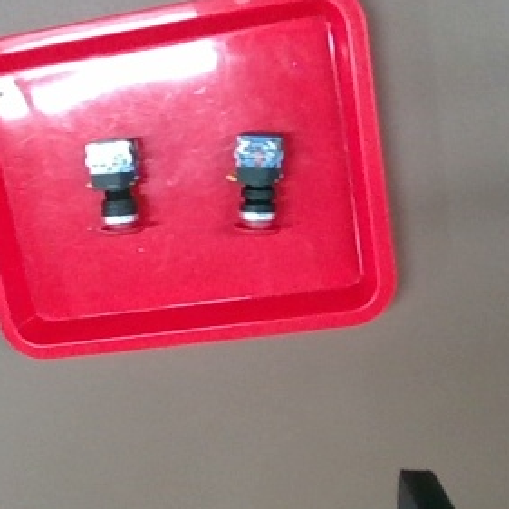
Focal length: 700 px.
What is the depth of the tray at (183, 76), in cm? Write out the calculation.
Physical span: about 26.2 cm
Edge pixels: (146, 11), (190, 341)
Span in pixels = sqrt((190 - 146)^2 + (341 - 11)^2) = 333 px
Depth = focal length * physical span / span in pixels = 700 * 26.2 / 333 = 55.1 cm
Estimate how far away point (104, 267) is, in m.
0.604
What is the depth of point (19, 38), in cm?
53.5
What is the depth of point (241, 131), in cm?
56.0
